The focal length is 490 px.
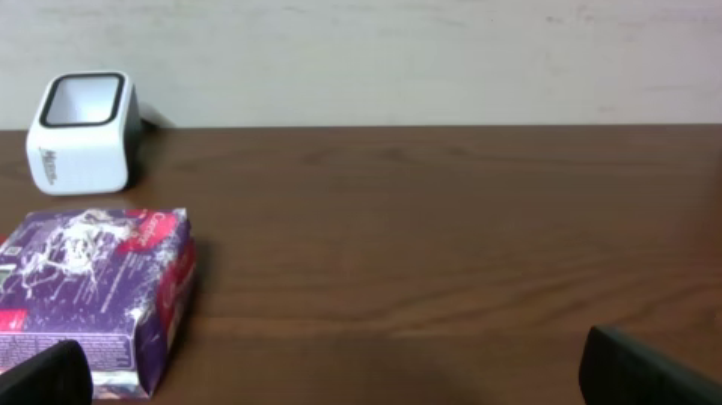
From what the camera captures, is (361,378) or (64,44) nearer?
(361,378)

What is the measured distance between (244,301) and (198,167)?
22.2cm

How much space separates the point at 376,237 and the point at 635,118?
43.7cm

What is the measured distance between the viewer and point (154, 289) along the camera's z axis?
267mm

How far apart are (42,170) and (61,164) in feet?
0.062

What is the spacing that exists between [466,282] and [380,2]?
0.339m

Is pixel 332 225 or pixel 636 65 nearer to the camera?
pixel 332 225

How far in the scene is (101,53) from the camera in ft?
1.780

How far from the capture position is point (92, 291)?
259 millimetres

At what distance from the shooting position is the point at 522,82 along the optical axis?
2.008 ft

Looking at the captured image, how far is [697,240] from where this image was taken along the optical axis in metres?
0.429

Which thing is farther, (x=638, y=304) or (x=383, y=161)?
(x=383, y=161)

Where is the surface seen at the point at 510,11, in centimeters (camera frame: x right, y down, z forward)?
(16.9, -21.7, 56.7)

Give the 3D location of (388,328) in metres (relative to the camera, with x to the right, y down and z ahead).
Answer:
(0.017, 0.084, 0.326)

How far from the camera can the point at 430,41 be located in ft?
1.888

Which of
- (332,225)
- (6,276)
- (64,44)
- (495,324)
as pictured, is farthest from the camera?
(64,44)

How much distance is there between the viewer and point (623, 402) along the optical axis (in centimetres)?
8.7

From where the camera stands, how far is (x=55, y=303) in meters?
0.250

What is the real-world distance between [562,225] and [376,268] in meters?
0.179

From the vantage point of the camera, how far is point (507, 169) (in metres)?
0.530

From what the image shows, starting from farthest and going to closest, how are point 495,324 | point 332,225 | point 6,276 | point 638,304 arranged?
point 332,225, point 638,304, point 495,324, point 6,276

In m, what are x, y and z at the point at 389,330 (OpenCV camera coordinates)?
(0.018, 0.084, 0.325)

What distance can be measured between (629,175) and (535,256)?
0.657ft
